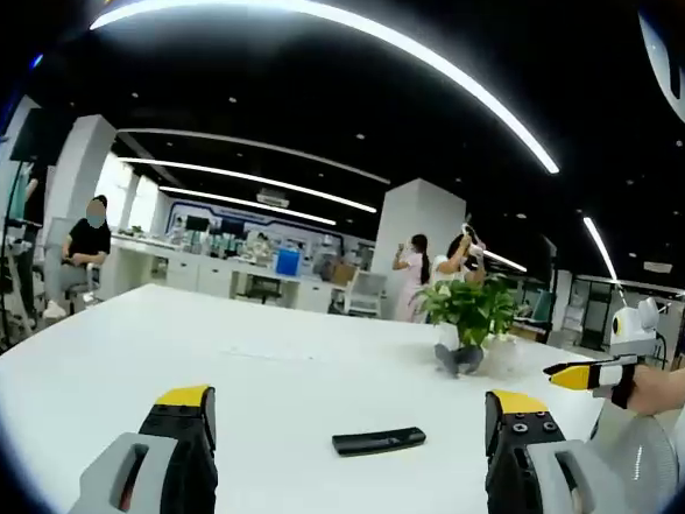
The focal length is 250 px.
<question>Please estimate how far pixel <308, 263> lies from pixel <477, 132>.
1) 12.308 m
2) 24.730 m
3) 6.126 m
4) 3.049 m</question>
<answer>4) 3.049 m</answer>
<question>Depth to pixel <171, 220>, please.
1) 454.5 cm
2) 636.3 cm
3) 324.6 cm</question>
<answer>1) 454.5 cm</answer>
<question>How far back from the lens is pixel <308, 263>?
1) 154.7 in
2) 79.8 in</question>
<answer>1) 154.7 in</answer>
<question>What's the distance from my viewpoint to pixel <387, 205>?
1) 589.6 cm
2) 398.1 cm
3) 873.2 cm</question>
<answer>2) 398.1 cm</answer>
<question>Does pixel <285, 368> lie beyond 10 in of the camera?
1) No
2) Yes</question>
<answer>2) Yes</answer>
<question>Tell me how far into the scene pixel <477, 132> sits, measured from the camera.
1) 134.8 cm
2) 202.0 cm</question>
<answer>2) 202.0 cm</answer>
